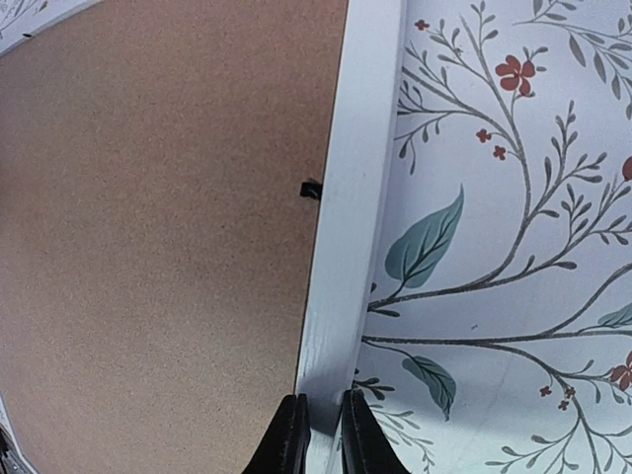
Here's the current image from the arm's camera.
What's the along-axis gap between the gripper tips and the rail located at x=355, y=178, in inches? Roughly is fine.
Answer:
1 inch.
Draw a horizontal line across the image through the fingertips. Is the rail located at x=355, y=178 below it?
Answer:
No.
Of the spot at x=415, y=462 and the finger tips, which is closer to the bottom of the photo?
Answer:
The spot at x=415, y=462.
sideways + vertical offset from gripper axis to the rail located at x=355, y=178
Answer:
0.9 cm to the right, 6.2 cm up.
